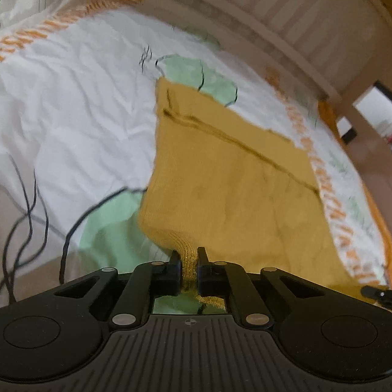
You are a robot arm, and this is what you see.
Need depth of the white bedsheet at 70,126 from the camera. Reply in plain English.
It's roughly 8.6 inches from the lens.

depth of the surface at 227,77
Reply in plain English.
Estimated at 24.6 inches.

Give me the depth of the surface at 229,79. Reply in plain English.
It's 24.1 inches away.

Please report the distance between the lens and the surface at 248,212. Reply in plain English.
It's about 11.5 inches away.

